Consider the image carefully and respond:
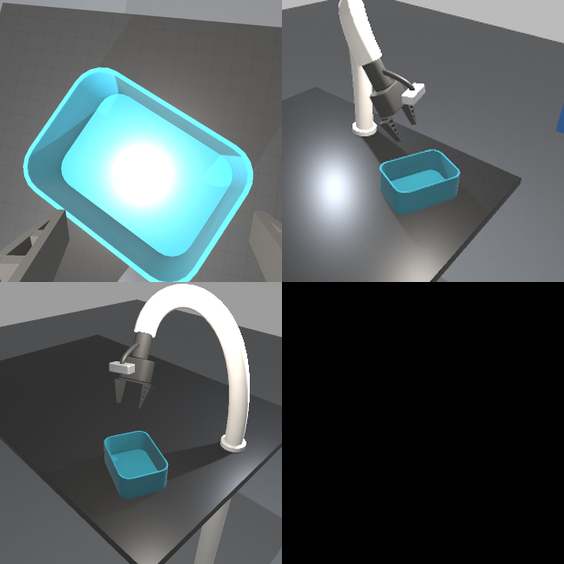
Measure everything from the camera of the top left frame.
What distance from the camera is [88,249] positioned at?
33.4cm

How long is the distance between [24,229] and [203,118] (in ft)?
0.938

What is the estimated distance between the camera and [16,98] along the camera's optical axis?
381mm

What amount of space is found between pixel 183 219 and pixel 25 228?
8.45 inches

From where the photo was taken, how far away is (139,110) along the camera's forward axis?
1.130 feet

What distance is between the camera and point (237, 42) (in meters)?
0.338

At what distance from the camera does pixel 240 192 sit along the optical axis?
24.4 centimetres

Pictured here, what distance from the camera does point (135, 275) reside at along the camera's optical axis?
1.048 ft

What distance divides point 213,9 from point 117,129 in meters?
1.174

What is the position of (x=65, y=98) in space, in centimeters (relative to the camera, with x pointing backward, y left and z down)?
(-28.0, 8.3, -4.6)

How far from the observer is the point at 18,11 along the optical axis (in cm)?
40.0

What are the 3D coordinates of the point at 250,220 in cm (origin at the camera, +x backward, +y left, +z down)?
(-30.6, -13.5, 9.8)

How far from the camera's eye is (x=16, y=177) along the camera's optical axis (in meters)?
0.364

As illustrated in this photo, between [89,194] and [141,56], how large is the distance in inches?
8.07

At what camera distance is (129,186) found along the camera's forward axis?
33.3cm

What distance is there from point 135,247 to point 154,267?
0.032 meters

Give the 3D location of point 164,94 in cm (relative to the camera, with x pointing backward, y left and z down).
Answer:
(-34.5, -3.2, -6.3)

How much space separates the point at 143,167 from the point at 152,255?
10.6cm
